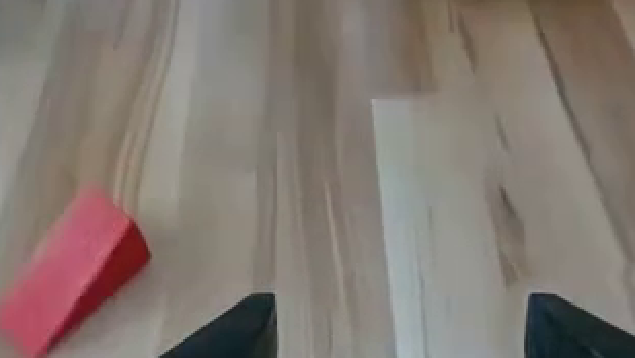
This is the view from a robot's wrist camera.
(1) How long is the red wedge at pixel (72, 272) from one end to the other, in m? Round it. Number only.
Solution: 0.06
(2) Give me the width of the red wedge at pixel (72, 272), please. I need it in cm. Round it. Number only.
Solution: 3
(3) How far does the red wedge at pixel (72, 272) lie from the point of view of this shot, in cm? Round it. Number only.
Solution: 25
